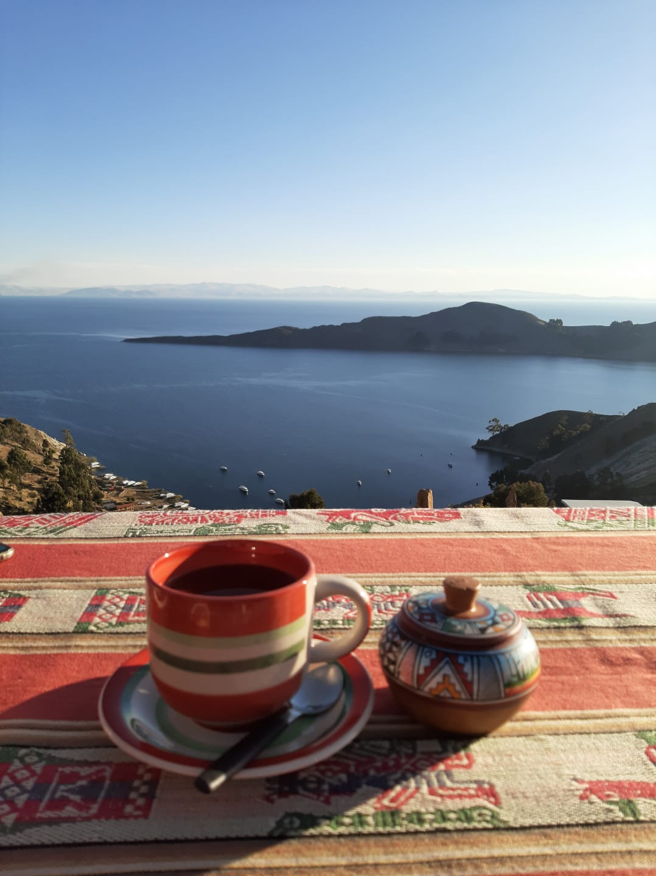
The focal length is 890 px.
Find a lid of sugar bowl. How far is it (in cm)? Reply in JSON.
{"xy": [457, 617], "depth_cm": 49.9}
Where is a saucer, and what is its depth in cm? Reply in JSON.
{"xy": [205, 744], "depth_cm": 46.0}
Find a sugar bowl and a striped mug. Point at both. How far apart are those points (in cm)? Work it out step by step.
Sugar bowl: at (459, 659), depth ~ 48.2 cm
Striped mug: at (239, 626), depth ~ 44.7 cm
Difference in the image plane ~ 11.9 cm
Depth difference = 48.2 - 44.7 = 3.5 cm
Total distance = sqrt(difference in the image plane**2 + depth difference**2) = sqrt(11.9**2 + 3.5**2) = 12.4 cm
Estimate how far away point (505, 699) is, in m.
0.482
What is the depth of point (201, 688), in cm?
45.0
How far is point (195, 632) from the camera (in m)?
0.447
